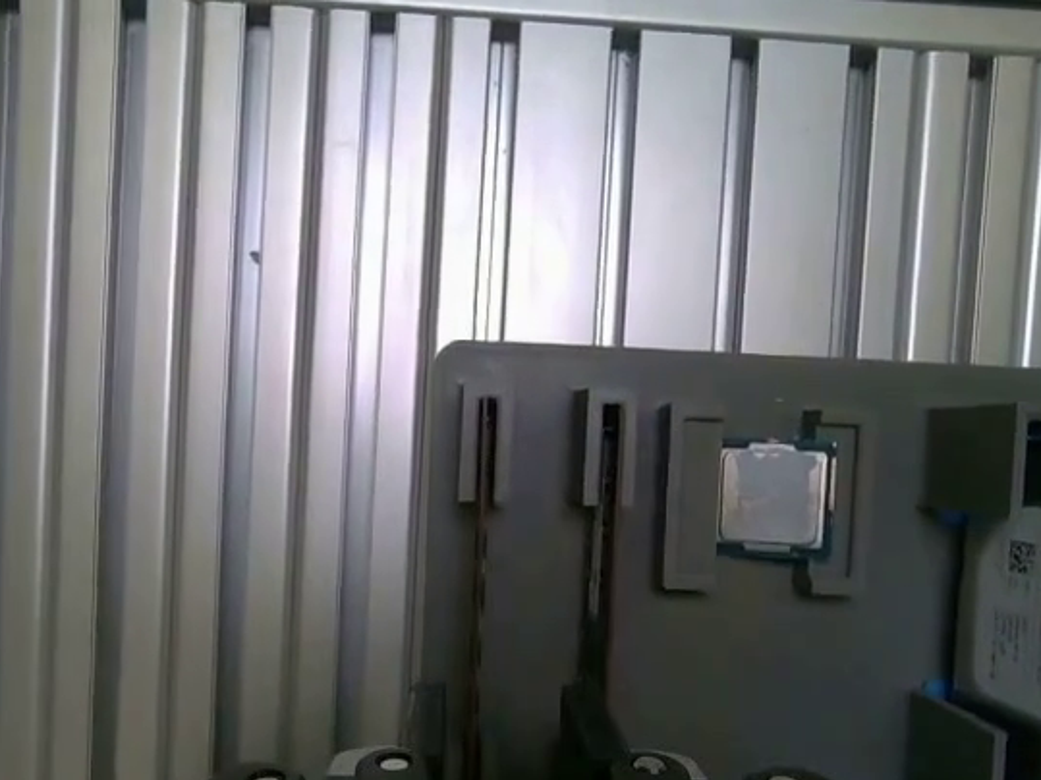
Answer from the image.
What's the minimum gripper opening that fits around the square silver chip? Use meters.
That'd be about 0.033 metres.
